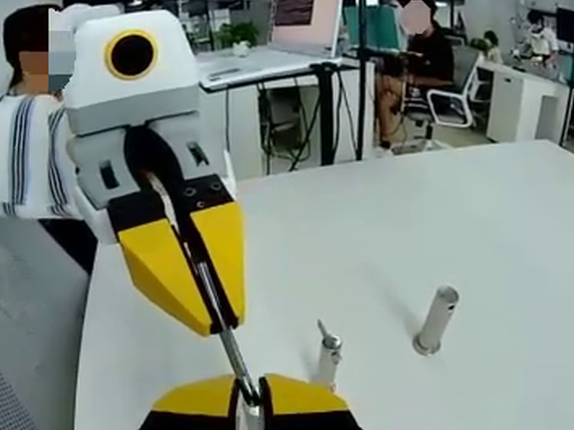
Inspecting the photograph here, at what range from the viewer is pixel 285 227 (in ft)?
1.466

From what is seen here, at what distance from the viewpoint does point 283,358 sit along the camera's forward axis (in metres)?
0.274

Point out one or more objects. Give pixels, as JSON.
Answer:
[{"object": "thin cotter pin", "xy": [230, 343]}]

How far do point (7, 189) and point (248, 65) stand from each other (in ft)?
1.711

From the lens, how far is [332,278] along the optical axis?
36.0 centimetres

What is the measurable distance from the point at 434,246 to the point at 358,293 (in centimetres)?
13.5

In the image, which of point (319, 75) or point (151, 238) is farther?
point (319, 75)

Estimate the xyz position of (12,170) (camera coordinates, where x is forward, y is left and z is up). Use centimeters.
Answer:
(20.7, 21.5, 3.8)

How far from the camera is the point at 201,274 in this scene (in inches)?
4.41

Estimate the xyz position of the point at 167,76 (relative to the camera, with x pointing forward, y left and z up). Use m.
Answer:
(0.162, 0.060, 0.074)

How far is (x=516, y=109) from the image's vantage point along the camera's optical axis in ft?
8.525

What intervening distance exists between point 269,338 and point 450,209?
1.128 feet

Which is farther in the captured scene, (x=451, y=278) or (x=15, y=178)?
(x=451, y=278)

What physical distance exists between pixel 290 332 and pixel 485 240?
301 millimetres

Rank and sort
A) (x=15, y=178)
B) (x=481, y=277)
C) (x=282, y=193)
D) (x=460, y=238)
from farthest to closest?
(x=282, y=193) → (x=460, y=238) → (x=481, y=277) → (x=15, y=178)

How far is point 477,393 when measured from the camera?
229 millimetres

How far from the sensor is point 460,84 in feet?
6.920

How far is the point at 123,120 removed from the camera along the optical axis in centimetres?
16.4
